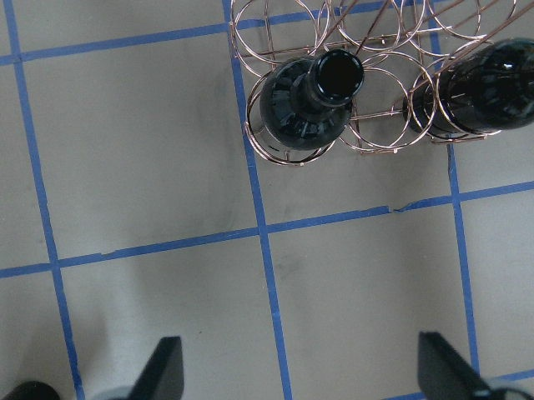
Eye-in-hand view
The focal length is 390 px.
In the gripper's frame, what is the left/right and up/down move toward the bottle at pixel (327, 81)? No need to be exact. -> 2 centimetres right, then 12 centimetres up
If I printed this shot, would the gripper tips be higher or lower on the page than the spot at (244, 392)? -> higher
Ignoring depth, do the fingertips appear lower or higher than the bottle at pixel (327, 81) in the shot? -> lower
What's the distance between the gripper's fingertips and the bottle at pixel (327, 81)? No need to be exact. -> roughly 13 centimetres
